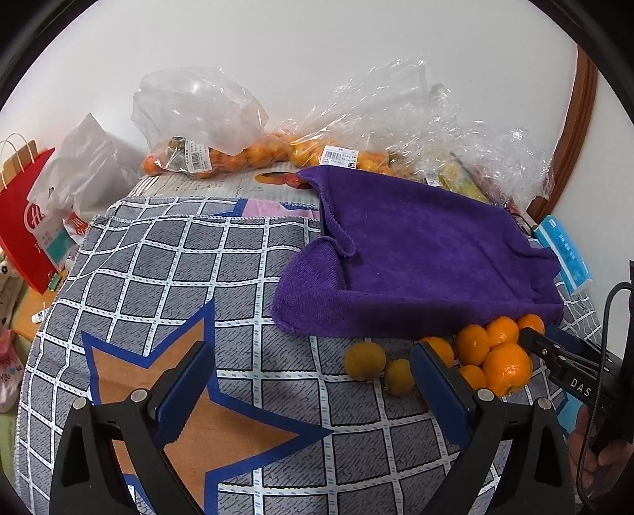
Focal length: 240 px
I want to know how far the small yellow fruit at 365,361 is from the camera. Give it in millimeters.
147 millimetres

Is it point 348,293 or point 411,174 that's closer to the camera?
point 348,293

Which one's further back, point 113,174 or point 402,240?
point 113,174

does point 230,136 exceed 400 millimetres in distance from the camera
no

Need depth of point 346,189 from the camera. Give it in millimeters.
290 millimetres

